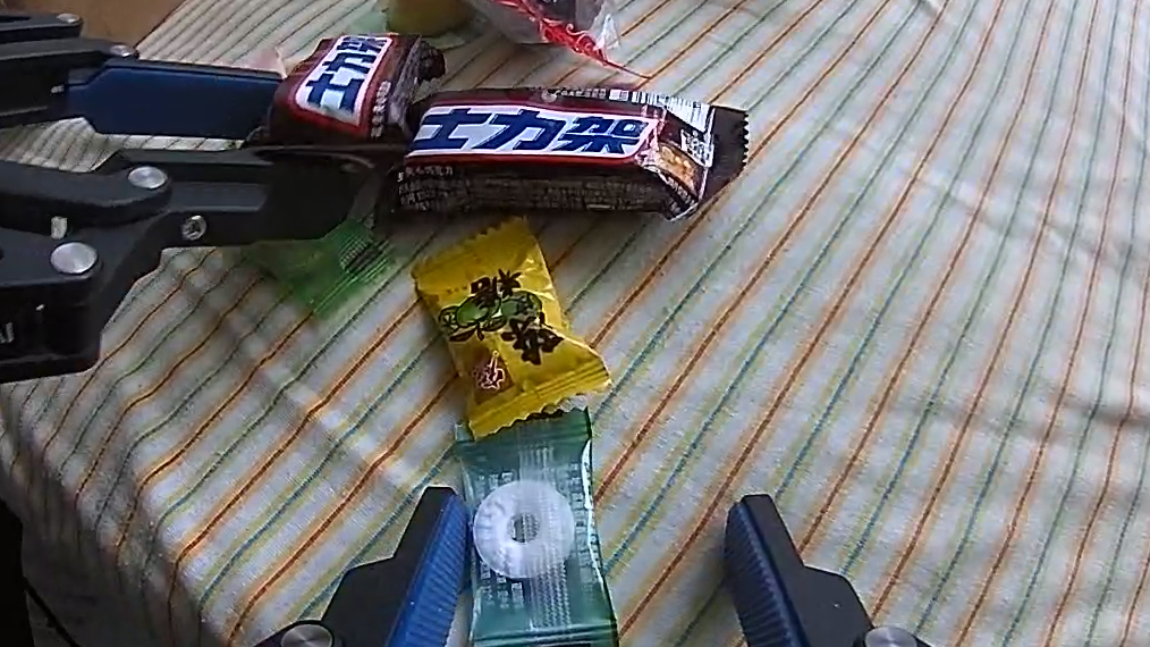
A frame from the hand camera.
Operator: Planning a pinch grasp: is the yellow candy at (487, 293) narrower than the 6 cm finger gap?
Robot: yes
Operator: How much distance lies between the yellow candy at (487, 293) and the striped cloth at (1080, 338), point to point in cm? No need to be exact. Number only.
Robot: 14
